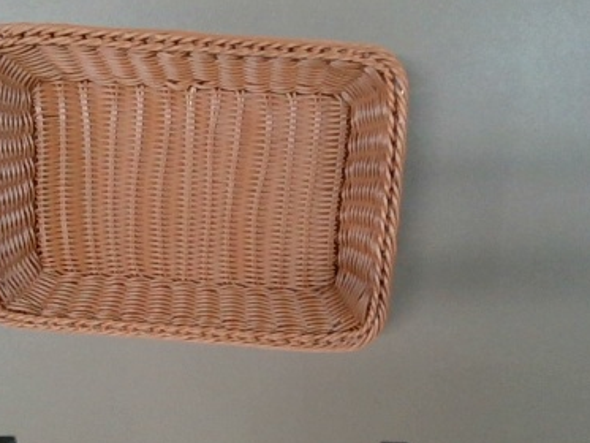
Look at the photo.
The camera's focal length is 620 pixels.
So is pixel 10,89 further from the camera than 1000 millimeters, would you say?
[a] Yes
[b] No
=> b
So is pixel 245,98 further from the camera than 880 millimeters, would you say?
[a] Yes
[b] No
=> b
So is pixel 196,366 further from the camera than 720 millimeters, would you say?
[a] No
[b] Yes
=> a
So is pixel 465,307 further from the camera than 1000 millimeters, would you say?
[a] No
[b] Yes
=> a
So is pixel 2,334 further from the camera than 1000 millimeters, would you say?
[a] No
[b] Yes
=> a
